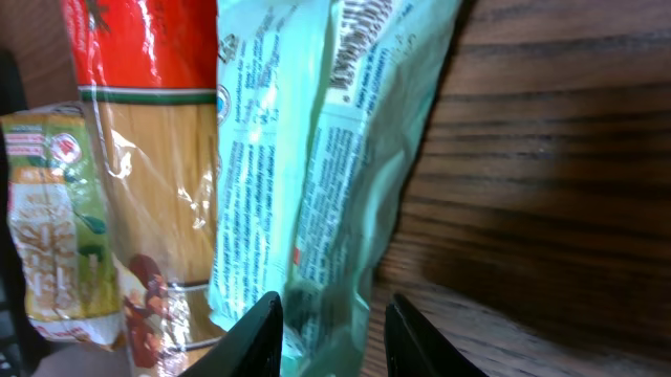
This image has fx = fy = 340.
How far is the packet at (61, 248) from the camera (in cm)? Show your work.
True size ≈ 12.6 cm
Edges: (39, 109), (77, 341)
Size in the image = sqrt((77 - 39)^2 + (341 - 109)^2) = 235 px
Depth = focal length * true size / size in the image = 340 * 12.6 / 235 = 18.2 cm
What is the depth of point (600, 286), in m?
0.082
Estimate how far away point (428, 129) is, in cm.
10.0
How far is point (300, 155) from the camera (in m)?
0.090
